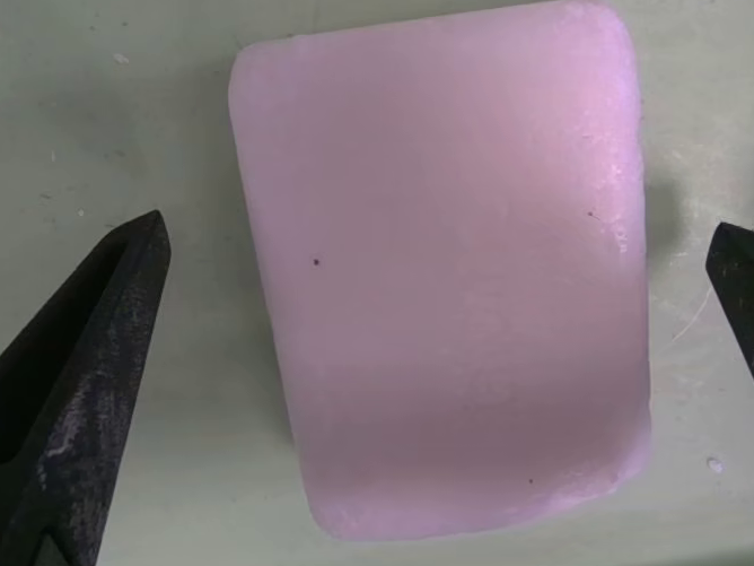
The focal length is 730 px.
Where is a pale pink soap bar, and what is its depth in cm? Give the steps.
Pixel: (448, 272)
Endpoints: (423, 18), (493, 527)
Size in pixels = sqrt((493 - 423)^2 + (527 - 18)^2) = 514 px
True size ≈ 8.2 cm
Depth = focal length * true size / size in pixels = 730 * 8.2 / 514 = 11.6 cm
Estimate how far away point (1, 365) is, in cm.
8.6
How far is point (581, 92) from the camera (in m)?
0.103
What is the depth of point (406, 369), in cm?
11.3
